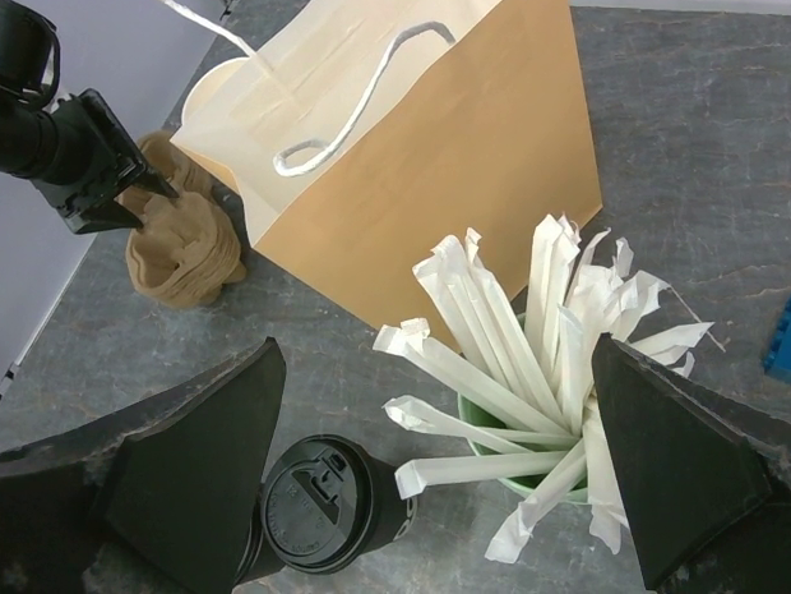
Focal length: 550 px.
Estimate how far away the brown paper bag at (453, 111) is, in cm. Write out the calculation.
Real size ≈ 21.1 cm
Edge pixels: (273, 261), (569, 16)
Apparent size = √((569 - 273)² + (261 - 16)²) = 384 px
Depth = focal length · real size / apparent size = 550 · 21.1 / 384 = 30.2 cm
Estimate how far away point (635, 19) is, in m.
0.569
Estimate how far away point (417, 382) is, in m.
0.503
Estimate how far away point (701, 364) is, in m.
0.428
